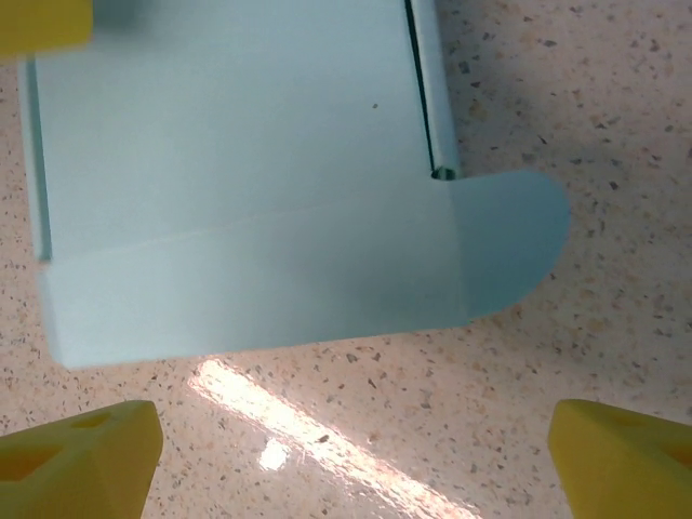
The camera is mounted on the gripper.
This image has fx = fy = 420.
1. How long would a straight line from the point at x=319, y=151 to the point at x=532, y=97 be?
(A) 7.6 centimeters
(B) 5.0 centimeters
(A) 7.6 centimeters
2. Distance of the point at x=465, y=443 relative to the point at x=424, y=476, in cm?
2.0 centimeters
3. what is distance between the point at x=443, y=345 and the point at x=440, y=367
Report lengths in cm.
0.8 centimeters
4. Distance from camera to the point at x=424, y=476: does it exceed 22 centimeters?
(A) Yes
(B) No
(B) No
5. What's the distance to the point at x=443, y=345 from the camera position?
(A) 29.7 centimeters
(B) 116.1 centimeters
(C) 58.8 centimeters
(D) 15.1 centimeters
(D) 15.1 centimeters
